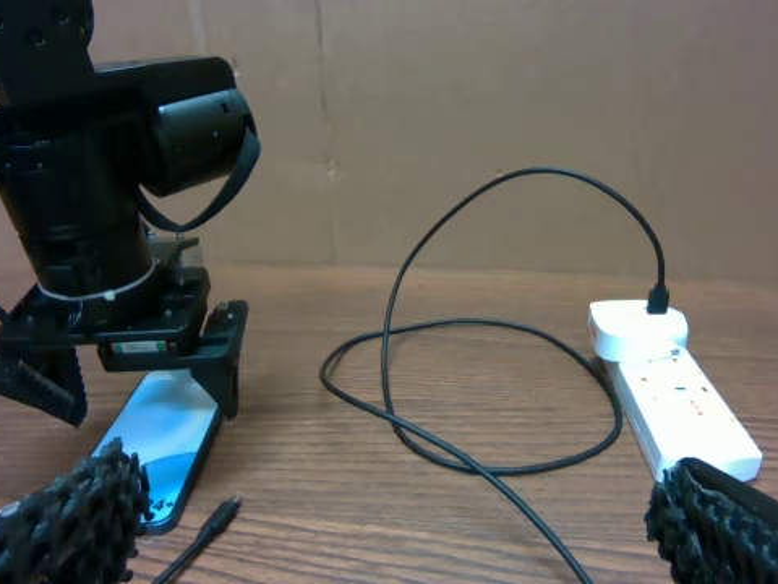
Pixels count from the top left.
### Please say distance from gripper finger tip until the phone. In millimetres, please. Digits only.
332

